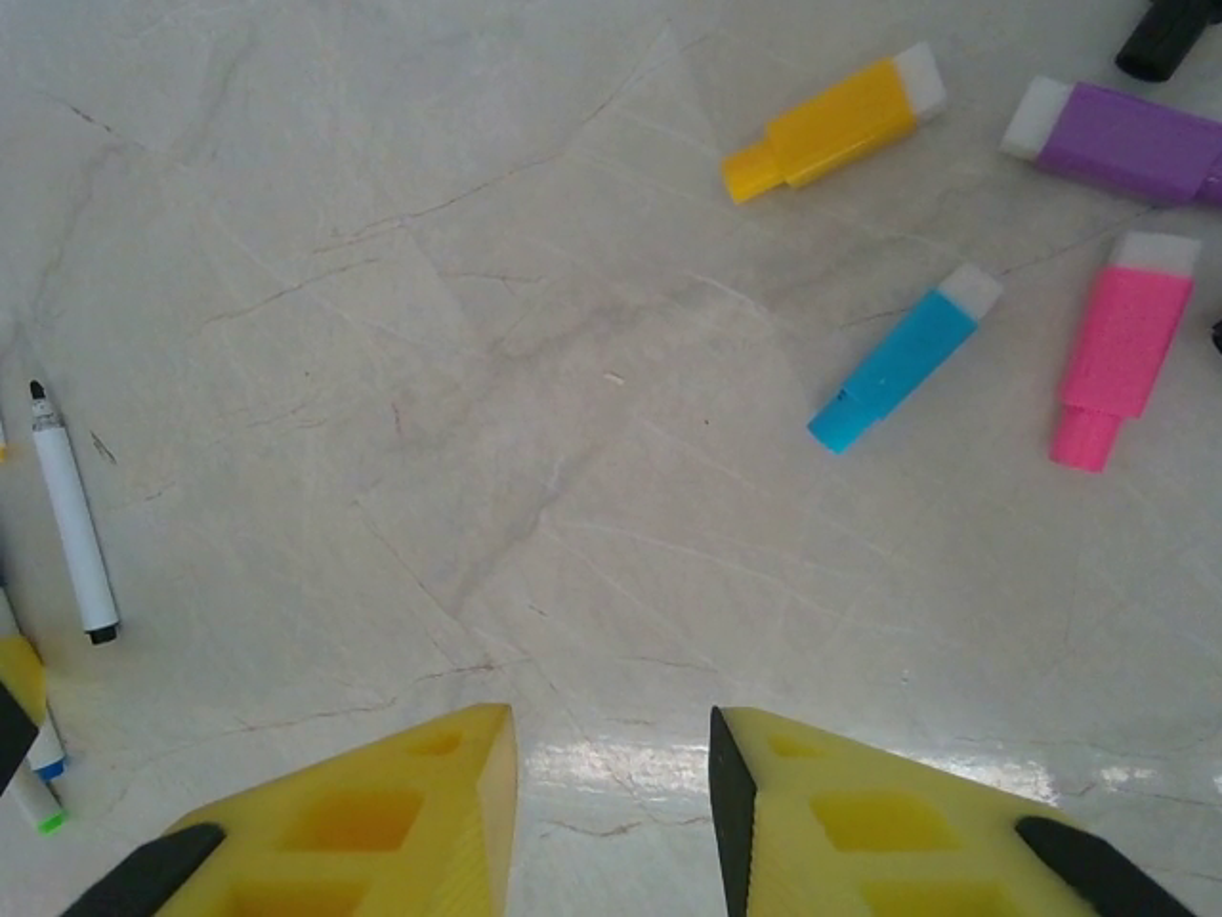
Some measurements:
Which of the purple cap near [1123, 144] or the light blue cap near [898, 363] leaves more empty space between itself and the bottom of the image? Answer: the purple cap
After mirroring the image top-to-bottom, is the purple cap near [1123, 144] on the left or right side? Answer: right
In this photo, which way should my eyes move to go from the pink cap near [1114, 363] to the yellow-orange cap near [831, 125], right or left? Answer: left
